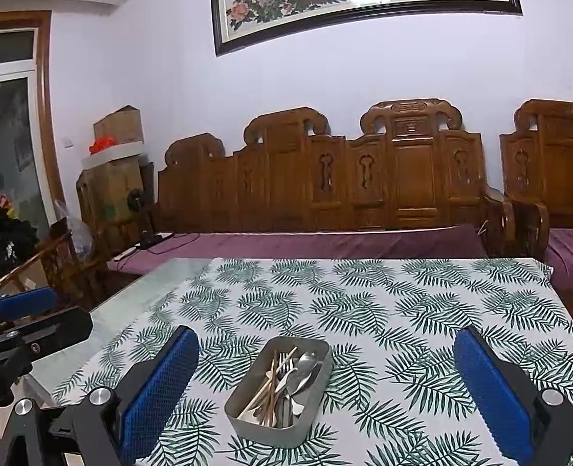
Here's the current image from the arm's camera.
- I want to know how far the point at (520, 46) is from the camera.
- 105.8 cm
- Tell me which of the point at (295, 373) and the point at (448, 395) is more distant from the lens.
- the point at (295, 373)
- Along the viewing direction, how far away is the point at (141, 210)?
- 204.6 cm
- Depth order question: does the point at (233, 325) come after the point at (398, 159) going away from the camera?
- no
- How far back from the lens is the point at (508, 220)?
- 81.0 cm
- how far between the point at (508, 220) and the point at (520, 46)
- 106.9 cm
